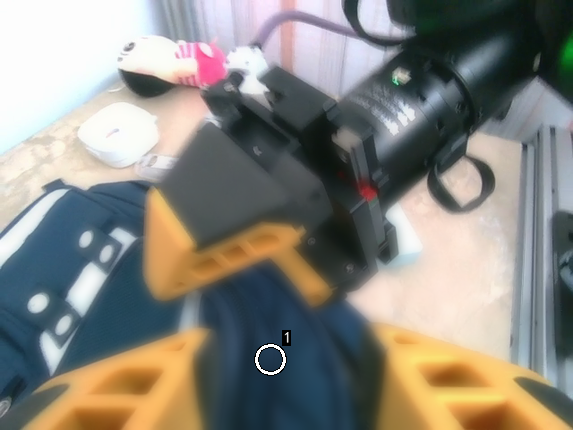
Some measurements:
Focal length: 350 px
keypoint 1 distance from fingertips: 73 millimetres
